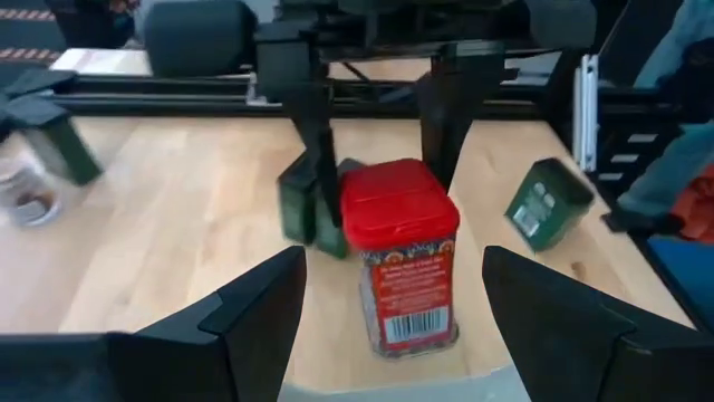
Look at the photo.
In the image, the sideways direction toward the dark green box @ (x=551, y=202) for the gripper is right.
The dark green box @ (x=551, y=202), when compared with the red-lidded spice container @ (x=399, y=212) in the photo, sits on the right.
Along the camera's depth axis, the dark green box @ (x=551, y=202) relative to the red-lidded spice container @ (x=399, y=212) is farther.
